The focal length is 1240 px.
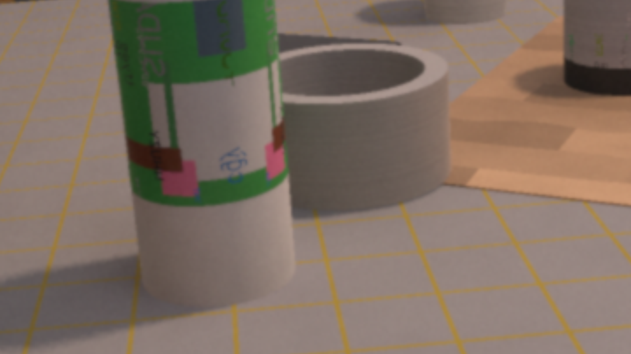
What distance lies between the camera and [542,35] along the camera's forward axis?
0.778 m

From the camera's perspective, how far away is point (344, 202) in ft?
1.744

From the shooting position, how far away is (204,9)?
1.368 feet

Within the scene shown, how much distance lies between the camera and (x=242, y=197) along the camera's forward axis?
0.444m

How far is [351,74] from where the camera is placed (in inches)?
23.62

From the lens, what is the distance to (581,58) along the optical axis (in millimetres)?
660
